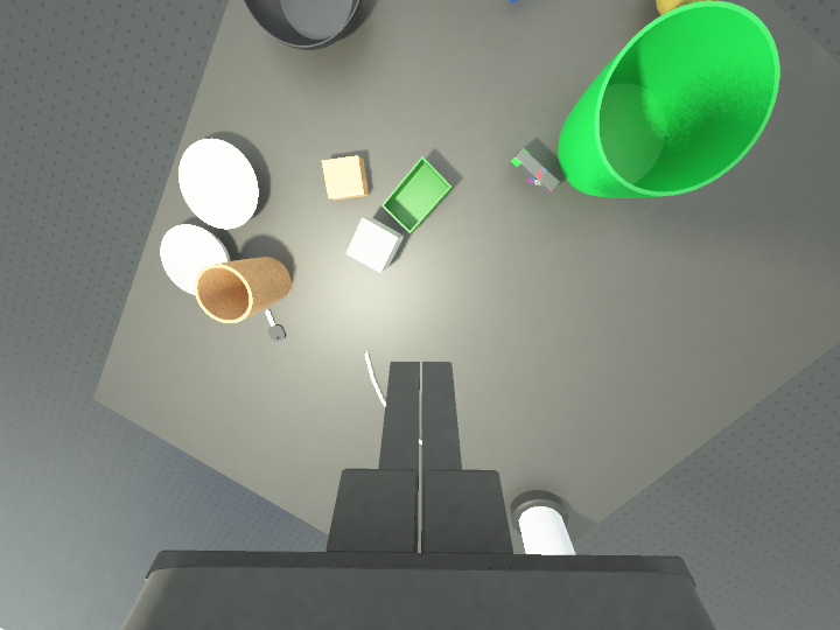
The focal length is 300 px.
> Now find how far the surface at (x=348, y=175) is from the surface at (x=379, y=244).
0.089 m
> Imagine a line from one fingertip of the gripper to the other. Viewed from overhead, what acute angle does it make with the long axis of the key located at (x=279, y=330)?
76°
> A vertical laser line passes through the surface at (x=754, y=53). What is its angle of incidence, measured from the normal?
89°
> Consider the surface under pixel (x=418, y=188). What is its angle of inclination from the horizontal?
0°
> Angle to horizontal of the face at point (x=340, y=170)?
0°
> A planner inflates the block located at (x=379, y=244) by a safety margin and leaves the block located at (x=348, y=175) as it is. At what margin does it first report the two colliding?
0.026 m
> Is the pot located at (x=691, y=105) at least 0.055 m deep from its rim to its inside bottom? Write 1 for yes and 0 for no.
1
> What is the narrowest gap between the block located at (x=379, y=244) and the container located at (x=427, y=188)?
0.011 m
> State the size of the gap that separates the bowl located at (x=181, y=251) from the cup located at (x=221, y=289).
0.008 m
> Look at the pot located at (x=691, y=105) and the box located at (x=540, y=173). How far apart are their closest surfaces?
0.014 m
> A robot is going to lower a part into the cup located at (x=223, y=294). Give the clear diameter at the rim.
0.061 m
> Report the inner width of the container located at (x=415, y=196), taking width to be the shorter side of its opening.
0.041 m
